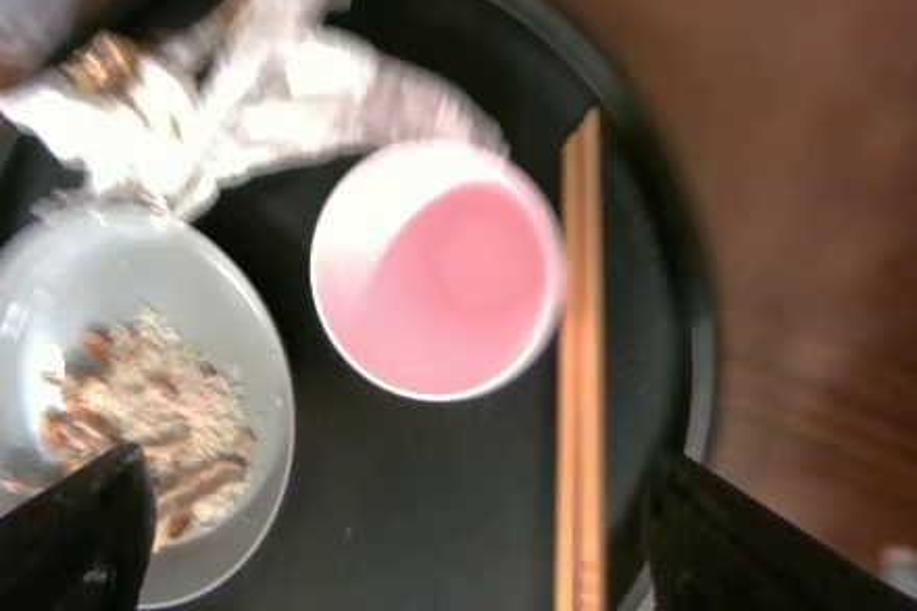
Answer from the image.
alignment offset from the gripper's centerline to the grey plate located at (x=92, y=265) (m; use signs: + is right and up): -0.151, -0.082
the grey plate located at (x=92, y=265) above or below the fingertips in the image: above
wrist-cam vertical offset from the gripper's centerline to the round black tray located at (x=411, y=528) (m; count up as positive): -0.165
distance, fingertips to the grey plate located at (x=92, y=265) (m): 0.283
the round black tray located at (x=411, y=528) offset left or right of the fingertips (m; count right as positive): 0.007
